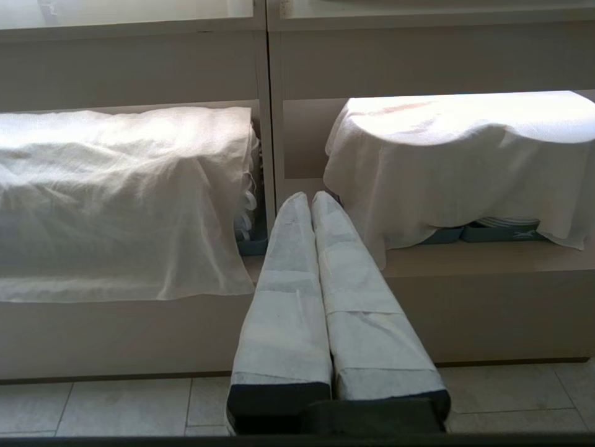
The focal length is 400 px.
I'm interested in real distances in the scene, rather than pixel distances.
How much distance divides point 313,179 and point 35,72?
2.260 feet

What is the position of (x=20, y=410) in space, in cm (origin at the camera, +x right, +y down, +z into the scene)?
(-73.0, 49.3, 101.3)

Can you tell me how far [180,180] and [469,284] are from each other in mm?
633

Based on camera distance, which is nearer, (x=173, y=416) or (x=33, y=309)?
(x=33, y=309)

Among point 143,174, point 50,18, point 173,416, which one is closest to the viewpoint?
point 50,18

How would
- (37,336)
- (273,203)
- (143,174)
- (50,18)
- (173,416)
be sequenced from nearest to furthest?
(50,18) < (273,203) < (143,174) < (37,336) < (173,416)

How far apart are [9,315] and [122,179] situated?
1.362 feet

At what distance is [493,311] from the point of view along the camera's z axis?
0.945 meters

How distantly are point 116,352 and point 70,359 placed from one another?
0.425ft

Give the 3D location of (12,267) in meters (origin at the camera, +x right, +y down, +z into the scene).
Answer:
(-0.600, 0.094, 0.815)

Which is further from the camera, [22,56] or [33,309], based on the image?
[33,309]

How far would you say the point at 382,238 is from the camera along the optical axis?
84.5 centimetres

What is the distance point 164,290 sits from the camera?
0.803m

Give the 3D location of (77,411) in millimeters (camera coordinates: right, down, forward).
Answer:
(-577, 492, 1017)

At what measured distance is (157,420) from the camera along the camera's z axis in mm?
1007

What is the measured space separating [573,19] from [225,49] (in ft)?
1.376

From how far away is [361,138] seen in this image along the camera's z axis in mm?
787

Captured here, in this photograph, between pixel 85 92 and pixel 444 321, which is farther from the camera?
pixel 444 321

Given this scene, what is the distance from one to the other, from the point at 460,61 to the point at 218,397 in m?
0.945

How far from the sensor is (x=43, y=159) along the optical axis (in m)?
0.797

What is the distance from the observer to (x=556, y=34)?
0.513 m

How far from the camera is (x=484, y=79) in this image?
1.805 ft

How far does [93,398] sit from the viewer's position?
104.0cm
